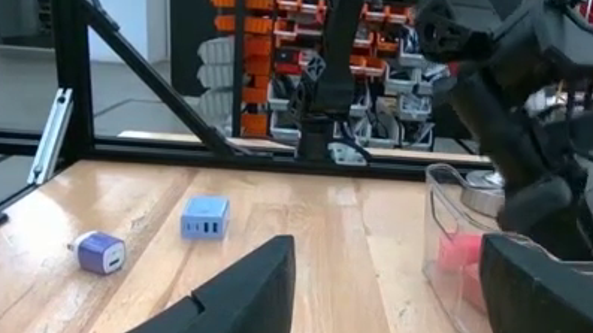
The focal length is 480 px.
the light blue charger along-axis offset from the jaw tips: 0.372 m
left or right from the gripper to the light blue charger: left
